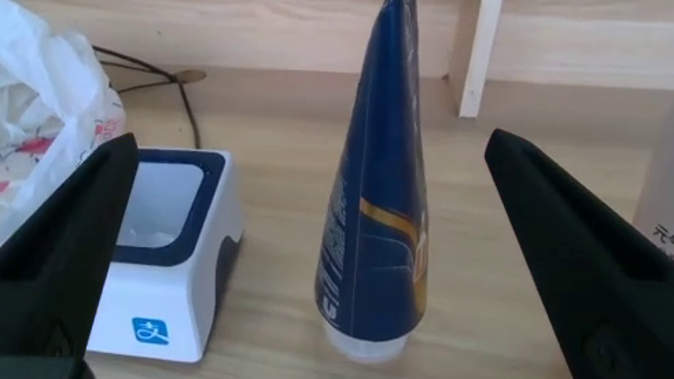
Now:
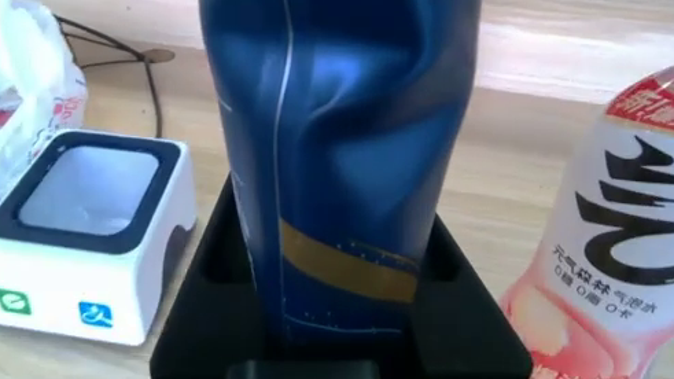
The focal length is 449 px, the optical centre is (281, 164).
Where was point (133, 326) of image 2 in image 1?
[189, 341]
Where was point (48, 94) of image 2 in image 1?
[89, 116]
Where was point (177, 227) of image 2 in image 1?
[227, 238]
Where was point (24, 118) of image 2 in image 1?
[67, 141]
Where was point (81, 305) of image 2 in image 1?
[135, 321]
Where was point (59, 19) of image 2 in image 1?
[94, 47]
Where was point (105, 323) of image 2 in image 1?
[160, 340]
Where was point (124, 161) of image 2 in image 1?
[168, 174]
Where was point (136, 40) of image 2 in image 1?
[167, 63]
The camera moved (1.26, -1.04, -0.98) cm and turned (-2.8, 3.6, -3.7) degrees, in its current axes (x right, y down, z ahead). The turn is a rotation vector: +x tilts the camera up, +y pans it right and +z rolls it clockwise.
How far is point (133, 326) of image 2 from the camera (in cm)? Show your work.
In image 1: (189, 341)
Lens distortion: small
With the camera's turn undone = (189, 341) rotated by (2.8, -3.6, 3.7) degrees = (151, 312)
Parallax in x = 151 − 133 = 18 px
Pixels from centre = 151 − 281 = -130 px
Depth = (focal length × move right − pixels from centre × move ahead) ÷ parallax = (449 × 1.26 − (-130) × (-0.98)) ÷ 18 = (565.74 − 127.4) ÷ 18 = 438.34 ÷ 18 = 24.4 cm
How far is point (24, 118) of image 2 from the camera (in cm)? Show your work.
In image 1: (67, 141)
Lens distortion: small
With the camera's turn undone = (67, 141) rotated by (2.8, -3.6, 3.7) degrees = (33, 103)
Parallax in y = 103 − 118 = -15 px
Pixels from centre = 103 − 164 = -61 px
Depth = (focal length × move down − pixels from centre × move ahead) ÷ parallax = (449 × (-1.04) − (-61) × (-0.98)) ÷ (-15) = (-466.96 − 59.78) ÷ (-15) = -526.74 ÷ (-15) = 35.1 cm
